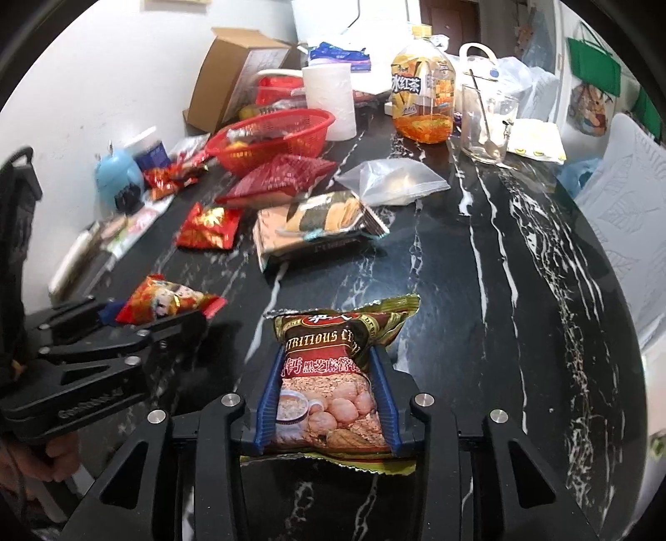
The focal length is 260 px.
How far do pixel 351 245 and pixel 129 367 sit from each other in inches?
7.01

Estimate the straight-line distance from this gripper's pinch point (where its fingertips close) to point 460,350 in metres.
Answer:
0.083

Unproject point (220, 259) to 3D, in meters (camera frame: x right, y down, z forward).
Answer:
(-0.098, -0.023, 0.219)

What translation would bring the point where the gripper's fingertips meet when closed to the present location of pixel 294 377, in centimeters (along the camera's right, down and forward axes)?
(-1.4, 0.0, -3.4)

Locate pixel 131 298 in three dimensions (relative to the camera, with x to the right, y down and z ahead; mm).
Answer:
(-131, 9, 135)

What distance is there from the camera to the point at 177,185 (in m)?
0.327

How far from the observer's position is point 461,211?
0.224 meters

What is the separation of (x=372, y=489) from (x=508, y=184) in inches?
13.78

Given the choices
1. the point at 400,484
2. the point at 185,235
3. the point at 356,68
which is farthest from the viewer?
the point at 356,68

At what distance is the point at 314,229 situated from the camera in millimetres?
191

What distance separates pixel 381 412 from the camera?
7.8 cm

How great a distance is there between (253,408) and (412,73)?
406mm

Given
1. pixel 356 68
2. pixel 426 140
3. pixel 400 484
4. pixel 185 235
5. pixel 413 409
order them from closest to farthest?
pixel 413 409 → pixel 400 484 → pixel 185 235 → pixel 426 140 → pixel 356 68

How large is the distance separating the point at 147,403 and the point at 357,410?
15.7 centimetres

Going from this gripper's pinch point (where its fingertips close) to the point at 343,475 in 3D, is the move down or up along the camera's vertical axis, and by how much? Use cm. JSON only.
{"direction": "down", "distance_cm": 6.3}

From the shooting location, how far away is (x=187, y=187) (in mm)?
335

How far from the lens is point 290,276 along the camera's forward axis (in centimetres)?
19.5

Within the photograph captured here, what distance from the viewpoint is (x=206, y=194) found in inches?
12.12

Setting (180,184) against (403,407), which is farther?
(180,184)

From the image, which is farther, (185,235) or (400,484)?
(185,235)

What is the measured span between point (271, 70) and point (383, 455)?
2.063 feet

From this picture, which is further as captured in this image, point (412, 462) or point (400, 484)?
point (400, 484)

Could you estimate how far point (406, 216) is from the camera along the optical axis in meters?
0.226

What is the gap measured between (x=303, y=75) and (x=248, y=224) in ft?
0.868

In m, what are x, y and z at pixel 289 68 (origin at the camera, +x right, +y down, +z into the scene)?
(-0.114, -0.647, 0.560)

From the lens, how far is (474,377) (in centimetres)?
12.9

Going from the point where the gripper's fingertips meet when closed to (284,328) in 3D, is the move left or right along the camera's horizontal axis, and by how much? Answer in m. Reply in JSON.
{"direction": "left", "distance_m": 0.021}
